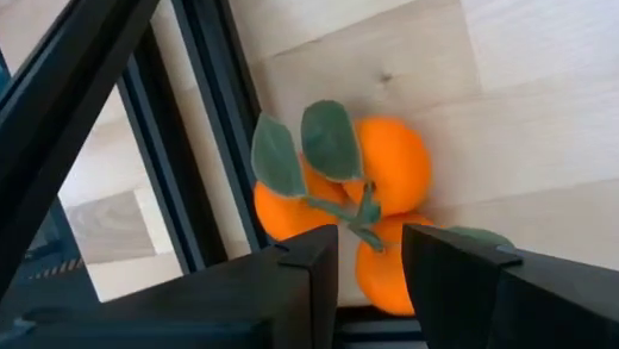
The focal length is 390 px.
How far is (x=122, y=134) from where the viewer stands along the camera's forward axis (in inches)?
10.44

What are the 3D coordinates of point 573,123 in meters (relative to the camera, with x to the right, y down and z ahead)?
(0.111, -0.021, 0.155)

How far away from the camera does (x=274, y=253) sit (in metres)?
0.081

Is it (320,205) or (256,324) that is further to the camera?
(320,205)

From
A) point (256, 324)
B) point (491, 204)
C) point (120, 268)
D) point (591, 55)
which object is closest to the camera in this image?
point (256, 324)

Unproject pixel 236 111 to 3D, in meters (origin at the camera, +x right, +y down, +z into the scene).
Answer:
(-0.038, -0.033, 0.202)

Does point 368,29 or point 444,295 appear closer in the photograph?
point 444,295

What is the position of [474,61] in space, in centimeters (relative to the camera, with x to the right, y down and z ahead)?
(7.4, -5.1, 16.8)

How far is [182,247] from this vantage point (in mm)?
235

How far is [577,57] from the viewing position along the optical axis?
150 millimetres

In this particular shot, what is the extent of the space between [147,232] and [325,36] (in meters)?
0.178

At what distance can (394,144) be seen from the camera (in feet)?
0.544

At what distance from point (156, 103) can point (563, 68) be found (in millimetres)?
201

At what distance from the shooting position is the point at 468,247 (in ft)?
0.241

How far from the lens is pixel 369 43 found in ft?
0.617

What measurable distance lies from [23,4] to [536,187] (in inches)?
14.25

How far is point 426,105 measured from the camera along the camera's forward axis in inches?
7.14

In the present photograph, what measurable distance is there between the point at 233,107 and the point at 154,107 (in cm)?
5.0

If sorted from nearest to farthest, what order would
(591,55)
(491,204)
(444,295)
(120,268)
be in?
(444,295) < (591,55) < (491,204) < (120,268)

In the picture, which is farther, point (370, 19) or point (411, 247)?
point (370, 19)

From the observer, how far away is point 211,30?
0.644 ft

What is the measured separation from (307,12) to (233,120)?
6.8 cm

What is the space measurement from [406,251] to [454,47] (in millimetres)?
116
